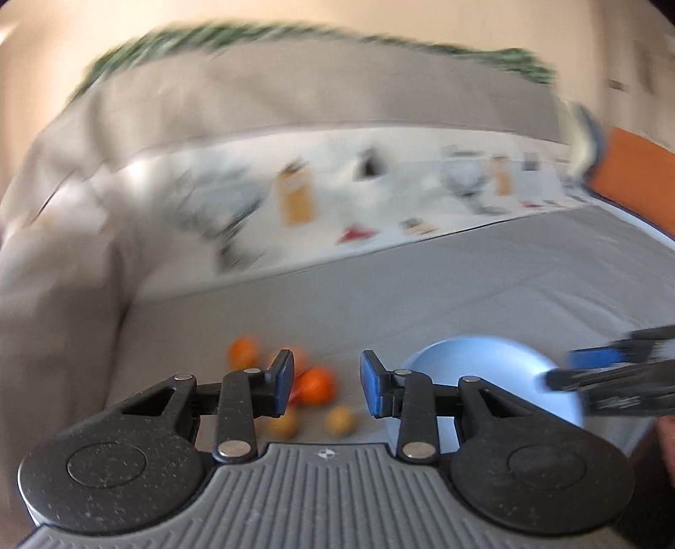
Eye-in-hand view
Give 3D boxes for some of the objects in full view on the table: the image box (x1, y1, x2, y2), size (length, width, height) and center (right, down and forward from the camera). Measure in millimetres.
orange fruit: [324, 405, 357, 437]; [26, 23, 26]; [4, 138, 268] mm

